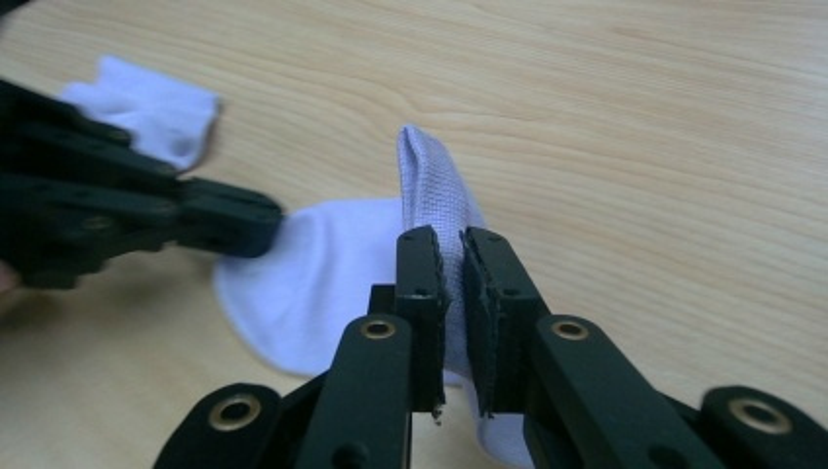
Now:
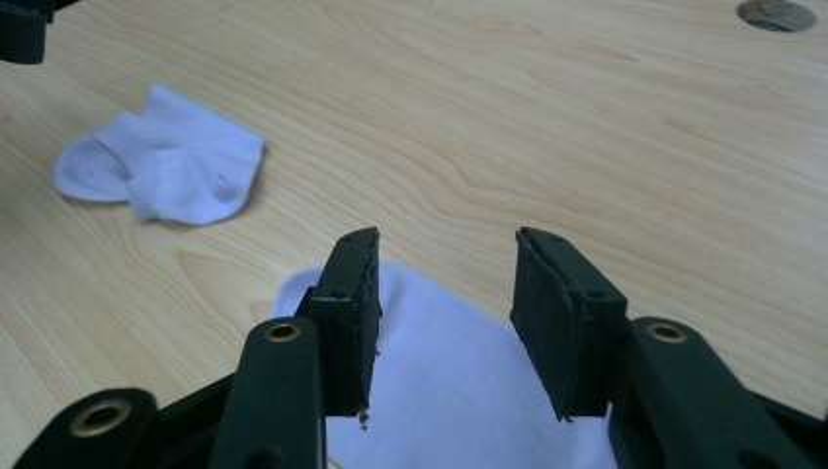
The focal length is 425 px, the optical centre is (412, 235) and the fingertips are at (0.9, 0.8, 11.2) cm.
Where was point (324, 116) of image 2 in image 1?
[275, 70]
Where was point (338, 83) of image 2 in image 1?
[289, 39]
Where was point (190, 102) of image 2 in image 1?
[141, 69]
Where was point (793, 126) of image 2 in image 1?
[740, 17]
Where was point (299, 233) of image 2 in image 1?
[254, 175]
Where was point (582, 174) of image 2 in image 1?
[531, 87]
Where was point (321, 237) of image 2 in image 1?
[275, 175]
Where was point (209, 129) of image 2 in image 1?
[162, 92]
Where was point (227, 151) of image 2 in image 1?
[179, 110]
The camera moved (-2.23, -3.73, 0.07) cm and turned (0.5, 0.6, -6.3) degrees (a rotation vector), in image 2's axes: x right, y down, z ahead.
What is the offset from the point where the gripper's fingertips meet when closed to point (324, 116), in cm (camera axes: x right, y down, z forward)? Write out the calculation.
Same point in image 1: (275, 70)
Lens distortion: small
Corrected for the turn = (275, 70) rotated by (-0.5, -0.6, 6.3) degrees = (289, 59)
Disparity in y = 59 - 116 = -57 px
Pixels from centre = 59 - 235 = -176 px
Depth = (focal length · move down - pixels from centre · move ahead) / disparity = (425 · (-3.73) - (-176) · 0.07) / (-57) = (-1585.25 - (-12.32)) / (-57) = -1572.93 / (-57) = 27.6 cm
Right of the camera = (x - centre x) · depth / focal length = (324 - 412) · 27.6 / 425 = -5.7 cm
Down from the camera = (y - centre y) · depth / focal length = (116 - 235) · 27.6 / 425 = -7.7 cm
From the fingertips = (right, down, depth) - fingertips = (-5.7, -7.7, 27.6) - (0.9, 0.8, 11.2) = (-6.6, -8.5, 16.4) cm
Between the fingers? no
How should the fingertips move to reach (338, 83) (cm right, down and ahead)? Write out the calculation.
Same point in image 1: (289, 39)
Lens distortion: small
Corrected for the turn = (289, 39) rotated by (-0.5, -0.6, 6.3) degrees = (307, 30)
Disparity in y = 30 - 83 = -53 px
Pixels from centre = 30 - 235 = -205 px
Depth = (focal length · move down - pixels from centre · move ahead) / disparity = (425 · (-3.73) - (-205) · 0.07) / (-53) = (-1585.25 - (-14.35)) / (-53) = -1570.9 / (-53) = 29.6 cm
Right of the camera = (x - centre x) · depth / focal length = (338 - 412) · 29.6 / 425 = -5.2 cm
Down from the camera = (y - centre y) · depth / focal length = (83 - 235) · 29.6 / 425 = -10.6 cm
From the fingertips = (right, down, depth) - fingertips = (-5.2, -10.6, 29.6) - (0.9, 0.8, 11.2) = (-6.1, -11.4, 18.4) cm
Between the fingers? no
